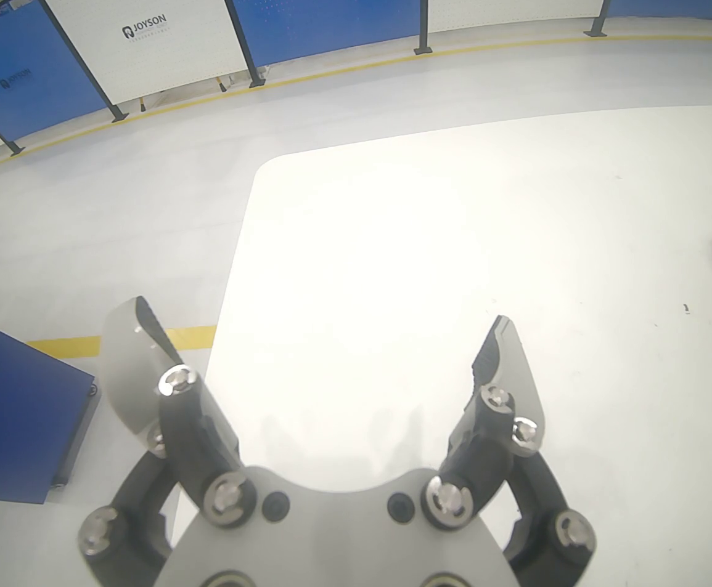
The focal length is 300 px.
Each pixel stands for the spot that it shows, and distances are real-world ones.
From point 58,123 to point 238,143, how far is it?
2830 mm

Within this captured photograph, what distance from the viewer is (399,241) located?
37.0 cm

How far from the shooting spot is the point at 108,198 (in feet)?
6.600

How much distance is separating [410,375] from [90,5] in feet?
12.974

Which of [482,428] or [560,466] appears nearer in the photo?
[482,428]

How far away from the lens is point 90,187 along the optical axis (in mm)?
2167

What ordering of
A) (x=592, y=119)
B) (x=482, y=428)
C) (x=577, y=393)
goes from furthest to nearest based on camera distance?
(x=592, y=119), (x=577, y=393), (x=482, y=428)

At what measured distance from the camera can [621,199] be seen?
14.51 inches

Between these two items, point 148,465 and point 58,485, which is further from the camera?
point 58,485

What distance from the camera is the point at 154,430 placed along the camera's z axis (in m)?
0.075

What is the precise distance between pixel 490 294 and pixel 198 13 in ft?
11.452

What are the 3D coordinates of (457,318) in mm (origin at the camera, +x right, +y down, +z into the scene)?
(101, 25, 298)

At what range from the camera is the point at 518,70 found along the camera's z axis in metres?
2.192

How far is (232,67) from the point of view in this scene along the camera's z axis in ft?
9.102

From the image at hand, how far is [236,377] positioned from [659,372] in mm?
385

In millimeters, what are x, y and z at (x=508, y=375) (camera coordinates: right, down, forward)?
(47, 25, 91)

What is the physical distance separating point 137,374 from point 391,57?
341.2cm

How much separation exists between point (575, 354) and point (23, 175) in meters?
4.497

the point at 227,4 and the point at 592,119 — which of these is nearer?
the point at 592,119

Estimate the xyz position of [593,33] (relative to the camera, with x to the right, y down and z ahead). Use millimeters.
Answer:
(1986, -2172, 2347)

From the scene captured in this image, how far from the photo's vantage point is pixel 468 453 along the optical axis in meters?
0.073

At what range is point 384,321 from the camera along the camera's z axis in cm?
30.6

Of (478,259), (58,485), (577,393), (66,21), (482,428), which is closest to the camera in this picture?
(482,428)
